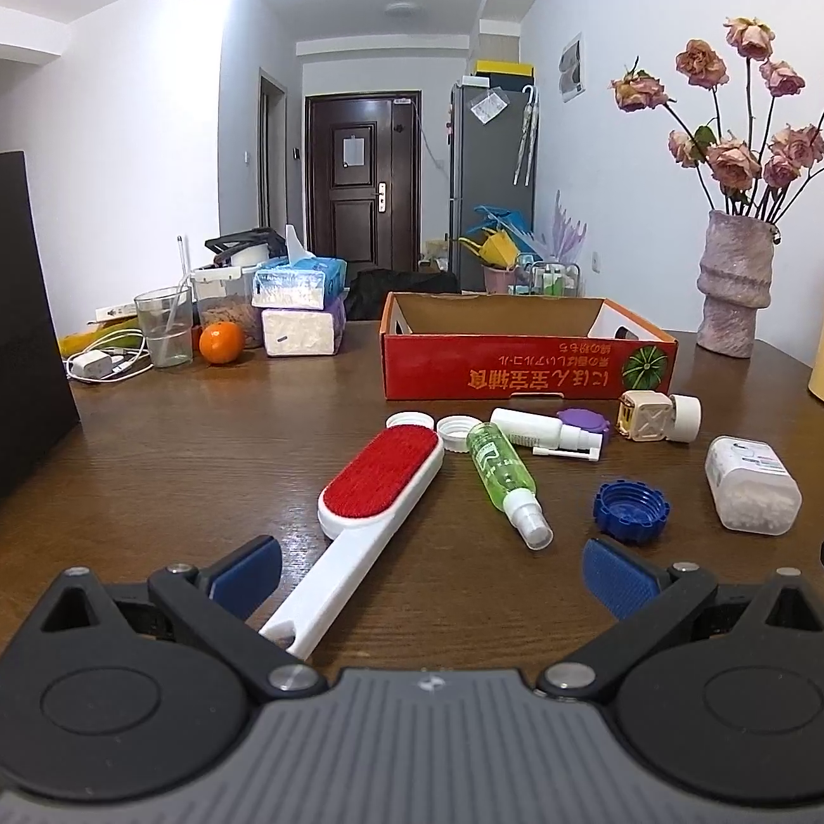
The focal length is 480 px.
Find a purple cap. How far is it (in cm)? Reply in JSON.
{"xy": [584, 422], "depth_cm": 41.7}
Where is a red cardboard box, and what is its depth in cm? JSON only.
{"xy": [528, 374], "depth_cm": 48.9}
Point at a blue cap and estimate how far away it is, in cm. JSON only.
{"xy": [631, 511], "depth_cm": 31.4}
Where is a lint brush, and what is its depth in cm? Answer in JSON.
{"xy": [381, 489], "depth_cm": 30.4}
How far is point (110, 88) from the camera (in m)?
1.93
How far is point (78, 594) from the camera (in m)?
0.07
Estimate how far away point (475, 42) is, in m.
3.13
